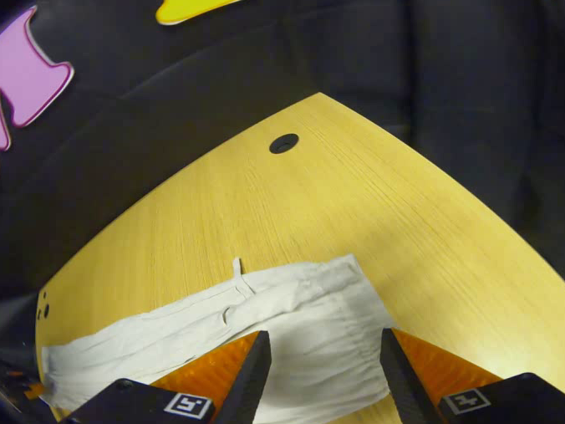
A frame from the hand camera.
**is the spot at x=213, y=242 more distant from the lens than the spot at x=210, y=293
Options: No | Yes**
Yes

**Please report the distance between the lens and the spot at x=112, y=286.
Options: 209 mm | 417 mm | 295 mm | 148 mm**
417 mm

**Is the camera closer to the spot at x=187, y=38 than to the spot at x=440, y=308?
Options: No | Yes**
No

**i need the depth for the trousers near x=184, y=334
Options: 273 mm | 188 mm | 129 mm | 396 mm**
273 mm

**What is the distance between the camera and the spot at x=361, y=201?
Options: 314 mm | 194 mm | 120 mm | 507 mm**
314 mm

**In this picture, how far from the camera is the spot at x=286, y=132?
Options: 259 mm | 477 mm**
477 mm

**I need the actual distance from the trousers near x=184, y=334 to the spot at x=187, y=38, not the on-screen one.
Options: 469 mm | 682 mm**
469 mm

